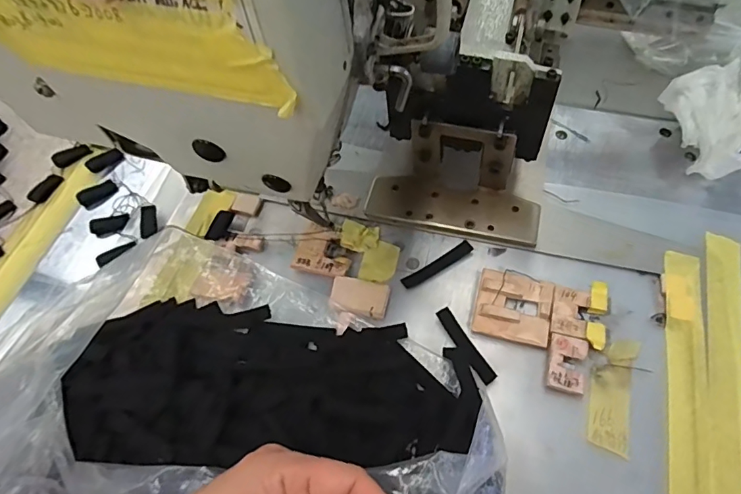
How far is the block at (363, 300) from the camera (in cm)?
30.5
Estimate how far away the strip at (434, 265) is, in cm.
32.2
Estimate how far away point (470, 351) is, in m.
0.292
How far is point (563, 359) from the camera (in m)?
0.287
